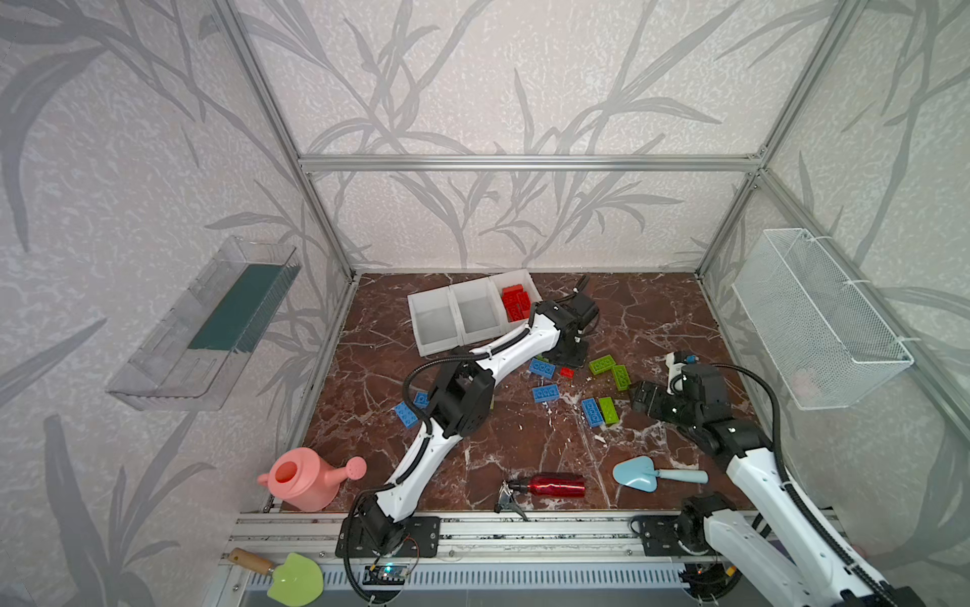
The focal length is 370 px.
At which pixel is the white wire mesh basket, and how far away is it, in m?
(815, 345), 0.802 m
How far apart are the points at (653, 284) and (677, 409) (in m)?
0.598
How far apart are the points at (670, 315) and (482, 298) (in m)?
0.570
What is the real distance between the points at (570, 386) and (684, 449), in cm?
29.6
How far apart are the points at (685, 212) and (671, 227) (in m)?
0.063
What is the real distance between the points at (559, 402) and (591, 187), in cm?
59.6
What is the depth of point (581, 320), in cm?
77.5
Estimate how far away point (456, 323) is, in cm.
101.0
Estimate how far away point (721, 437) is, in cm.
56.1
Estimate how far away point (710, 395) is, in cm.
61.1
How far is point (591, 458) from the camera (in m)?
0.853
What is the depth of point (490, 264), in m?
1.252
